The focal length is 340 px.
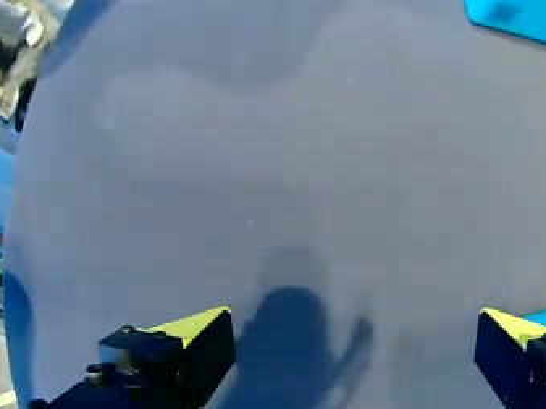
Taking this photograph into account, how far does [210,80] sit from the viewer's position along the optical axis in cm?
38.0

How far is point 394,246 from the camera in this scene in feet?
1.075

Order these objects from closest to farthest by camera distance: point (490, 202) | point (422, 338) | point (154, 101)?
point (422, 338) < point (490, 202) < point (154, 101)

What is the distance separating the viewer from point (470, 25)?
1.242 ft

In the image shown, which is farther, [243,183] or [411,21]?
[411,21]

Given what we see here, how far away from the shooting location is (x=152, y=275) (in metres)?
0.340

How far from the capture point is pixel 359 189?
1.122 ft

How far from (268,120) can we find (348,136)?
8.8 cm

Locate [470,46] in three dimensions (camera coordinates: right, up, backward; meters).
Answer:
(0.260, 0.220, -0.371)

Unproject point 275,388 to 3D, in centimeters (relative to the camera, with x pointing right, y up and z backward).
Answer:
(-0.7, -18.4, -30.9)

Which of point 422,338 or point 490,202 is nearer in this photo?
point 422,338

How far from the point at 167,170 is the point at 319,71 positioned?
0.205 meters

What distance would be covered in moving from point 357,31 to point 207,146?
0.234 metres

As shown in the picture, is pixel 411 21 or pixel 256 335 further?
pixel 411 21

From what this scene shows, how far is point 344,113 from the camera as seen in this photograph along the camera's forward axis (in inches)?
14.18

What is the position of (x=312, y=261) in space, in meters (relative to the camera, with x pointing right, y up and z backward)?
(0.038, -0.056, -0.332)

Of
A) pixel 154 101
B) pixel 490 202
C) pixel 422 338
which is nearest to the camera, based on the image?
pixel 422 338

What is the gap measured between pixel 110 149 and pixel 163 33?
0.168m

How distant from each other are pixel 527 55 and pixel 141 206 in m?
0.559

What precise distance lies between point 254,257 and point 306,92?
18.8 centimetres

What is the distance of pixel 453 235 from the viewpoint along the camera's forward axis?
32.5 cm

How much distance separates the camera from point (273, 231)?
1.116 ft

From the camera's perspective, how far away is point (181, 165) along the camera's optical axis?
0.361m
